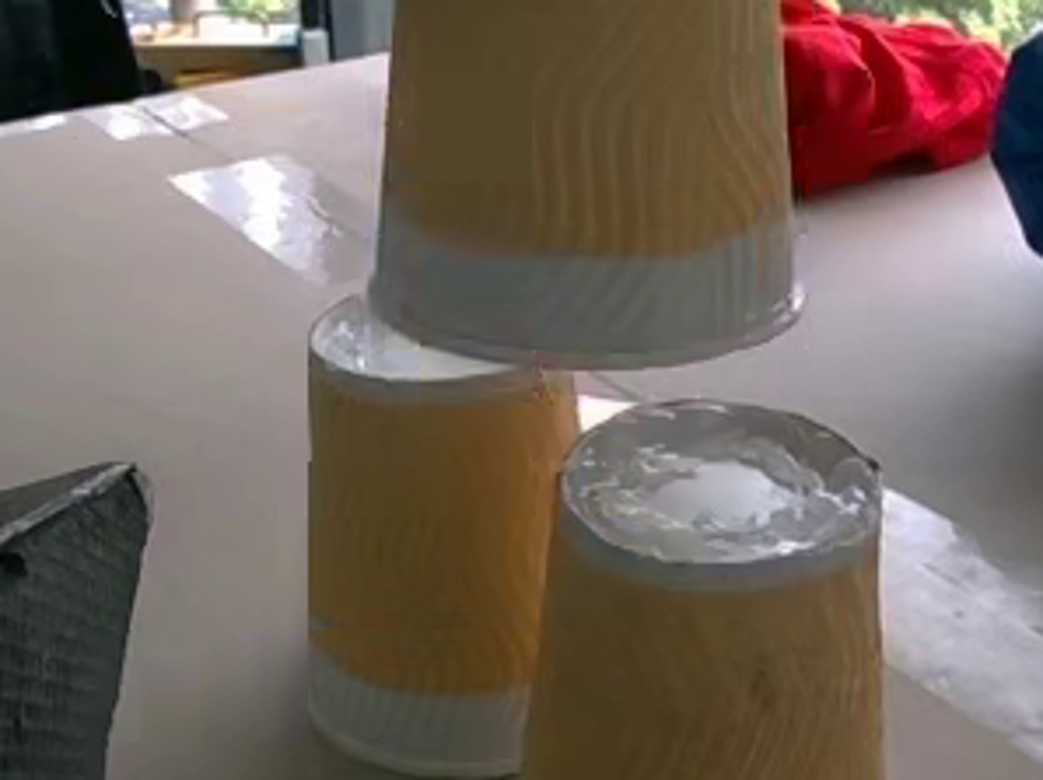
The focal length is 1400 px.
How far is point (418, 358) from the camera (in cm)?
27.5
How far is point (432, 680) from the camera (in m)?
0.283
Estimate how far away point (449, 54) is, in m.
0.231
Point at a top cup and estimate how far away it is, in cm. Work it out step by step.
Pixel: (589, 120)
Edges: (393, 62), (778, 62)
Apparent span = 778 - 393 = 385 px
Real span ≈ 6.5 cm
Depth = focal length * real span / apparent span = 1400 * 6.5 / 385 = 23.6 cm
